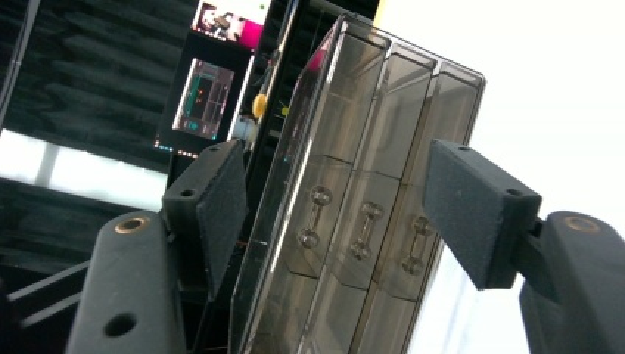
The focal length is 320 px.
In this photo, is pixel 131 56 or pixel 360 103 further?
pixel 131 56

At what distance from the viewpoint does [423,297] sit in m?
0.21

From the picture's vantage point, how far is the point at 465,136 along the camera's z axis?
0.683ft

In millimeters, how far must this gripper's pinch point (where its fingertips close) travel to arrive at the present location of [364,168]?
85

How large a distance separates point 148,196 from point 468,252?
196.2 cm

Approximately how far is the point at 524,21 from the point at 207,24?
1874mm

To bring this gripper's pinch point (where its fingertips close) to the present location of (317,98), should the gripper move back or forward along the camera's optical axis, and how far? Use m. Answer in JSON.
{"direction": "forward", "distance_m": 0.075}

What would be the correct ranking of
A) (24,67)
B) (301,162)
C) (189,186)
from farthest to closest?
(24,67) > (301,162) > (189,186)

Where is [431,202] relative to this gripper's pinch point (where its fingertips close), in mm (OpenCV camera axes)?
(33, 7, 3)

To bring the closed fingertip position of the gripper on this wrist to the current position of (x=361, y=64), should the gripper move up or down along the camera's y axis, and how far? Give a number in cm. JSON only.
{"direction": "up", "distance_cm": 7.0}

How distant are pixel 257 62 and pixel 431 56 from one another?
1.73 metres

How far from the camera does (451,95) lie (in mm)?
205

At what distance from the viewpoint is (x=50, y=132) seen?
1.72 meters

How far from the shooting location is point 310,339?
192 mm

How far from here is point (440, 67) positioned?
20.2 cm

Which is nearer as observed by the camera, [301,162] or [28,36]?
[301,162]

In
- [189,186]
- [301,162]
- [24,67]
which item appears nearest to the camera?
[189,186]

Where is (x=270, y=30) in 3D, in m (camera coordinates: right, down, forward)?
(-0.245, -0.852, 1.848)

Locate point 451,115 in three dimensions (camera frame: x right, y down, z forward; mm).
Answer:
(90, -40, 205)

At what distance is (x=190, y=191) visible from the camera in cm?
8.1

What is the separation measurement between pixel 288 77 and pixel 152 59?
1018mm

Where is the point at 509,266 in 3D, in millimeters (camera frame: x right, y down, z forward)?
(50, 22, 80)

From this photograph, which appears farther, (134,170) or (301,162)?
(134,170)

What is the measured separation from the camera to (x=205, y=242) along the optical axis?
80 mm

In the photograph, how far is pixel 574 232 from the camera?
0.07 m

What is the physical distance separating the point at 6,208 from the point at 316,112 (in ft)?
7.00

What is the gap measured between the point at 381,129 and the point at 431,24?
181mm
